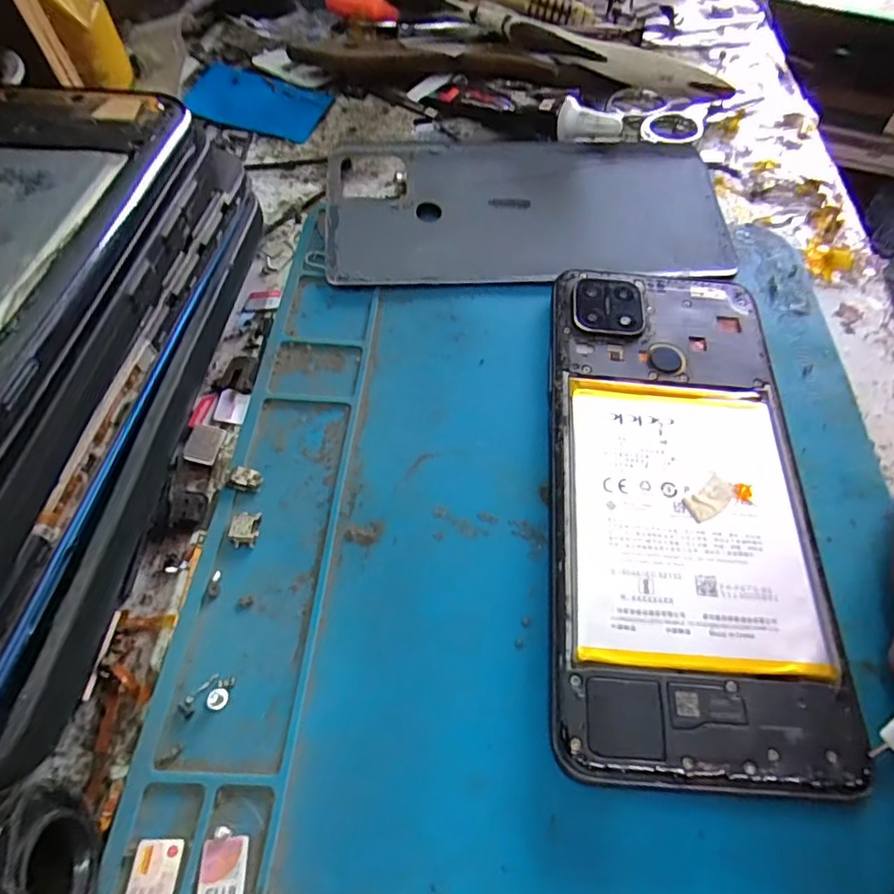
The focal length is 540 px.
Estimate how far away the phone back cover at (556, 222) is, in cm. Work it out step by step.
Opposite edges: (324, 217), (723, 217)
Physical span parallel to the image plane: about 15.9 cm
Span in pixels = 723 - 324 = 399 px
Distance from the camera = focal length * physical span / span in pixels = 540 * 15.9 / 399 = 21.5 cm
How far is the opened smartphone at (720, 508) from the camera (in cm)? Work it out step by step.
Opposite edges: (714, 281), (714, 793)
Physical span parallel to the image plane: about 15.1 cm
Span in pixels = 793 - 281 = 512 px
Distance from the camera = focal length * physical span / span in pixels = 540 * 15.1 / 512 = 15.9 cm
